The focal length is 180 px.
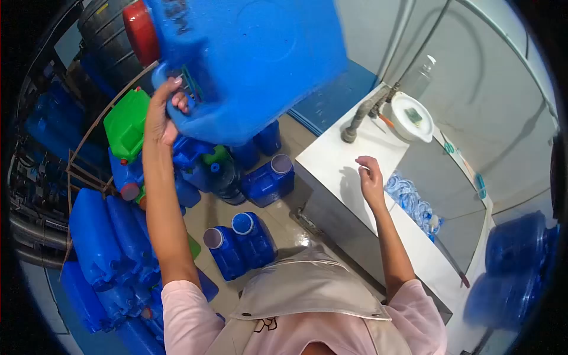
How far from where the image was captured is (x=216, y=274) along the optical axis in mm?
1155

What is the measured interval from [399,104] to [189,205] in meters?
1.45

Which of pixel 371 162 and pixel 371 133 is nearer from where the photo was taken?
pixel 371 162

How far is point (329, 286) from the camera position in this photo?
0.849 ft

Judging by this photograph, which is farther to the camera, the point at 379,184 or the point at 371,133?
the point at 371,133

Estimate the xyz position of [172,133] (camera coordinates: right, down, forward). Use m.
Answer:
(-0.181, -0.068, 0.241)

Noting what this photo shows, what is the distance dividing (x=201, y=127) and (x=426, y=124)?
2.440 feet

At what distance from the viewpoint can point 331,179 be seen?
53.1 centimetres

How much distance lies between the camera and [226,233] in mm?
921

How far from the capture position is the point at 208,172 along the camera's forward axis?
3.405 ft

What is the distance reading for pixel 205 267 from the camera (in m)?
1.16

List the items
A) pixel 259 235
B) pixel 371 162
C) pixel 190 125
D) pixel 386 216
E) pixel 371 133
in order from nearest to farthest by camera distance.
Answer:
pixel 190 125 → pixel 386 216 → pixel 371 162 → pixel 371 133 → pixel 259 235

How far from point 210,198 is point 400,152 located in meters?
1.31

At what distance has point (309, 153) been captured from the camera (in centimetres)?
55.9

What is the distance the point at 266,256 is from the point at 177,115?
855 millimetres

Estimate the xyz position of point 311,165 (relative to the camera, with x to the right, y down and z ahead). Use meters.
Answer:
(0.072, -0.036, 0.545)

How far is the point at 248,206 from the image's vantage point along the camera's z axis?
1381 mm

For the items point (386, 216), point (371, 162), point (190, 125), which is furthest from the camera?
point (371, 162)

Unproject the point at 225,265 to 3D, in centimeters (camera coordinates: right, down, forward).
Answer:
(-32.6, 46.9, 85.2)

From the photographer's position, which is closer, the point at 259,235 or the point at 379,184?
the point at 379,184

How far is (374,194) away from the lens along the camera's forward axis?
1.223 ft

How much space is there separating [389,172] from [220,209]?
3.880 feet

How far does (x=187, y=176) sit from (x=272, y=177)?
556mm
